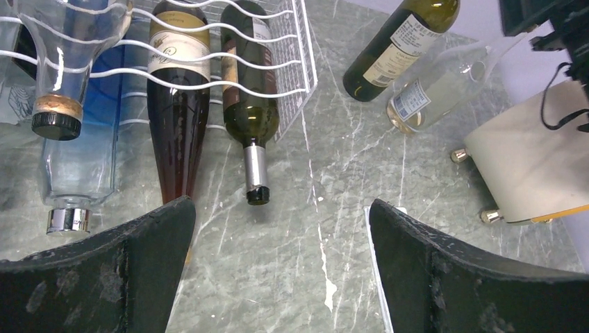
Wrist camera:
**In a list sorted by decreasing x-coordinate, would an object exactly at the image centre come before or after the wine bottle at pixel column 449, row 83?**
after

**Which vertical line of a 3x3 composition grid lies farther from the wine bottle at pixel column 449, row 83: left or right?**
left

